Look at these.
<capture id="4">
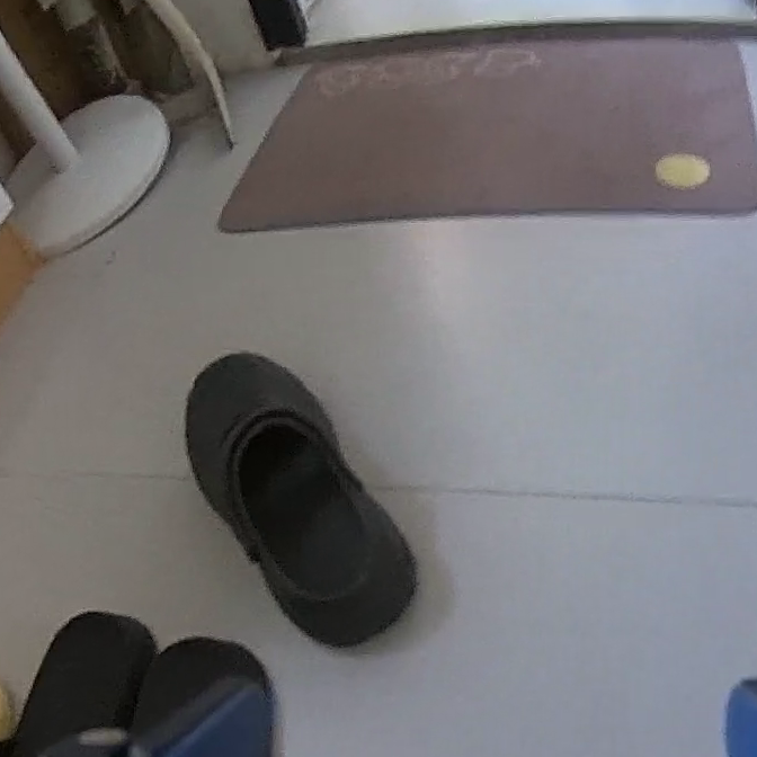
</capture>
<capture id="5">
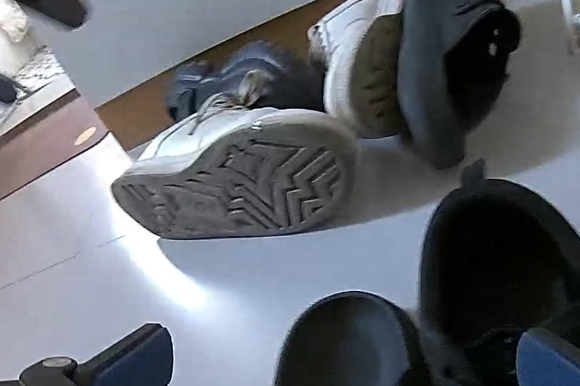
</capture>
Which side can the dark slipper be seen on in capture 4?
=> Left.
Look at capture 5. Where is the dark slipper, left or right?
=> Right.
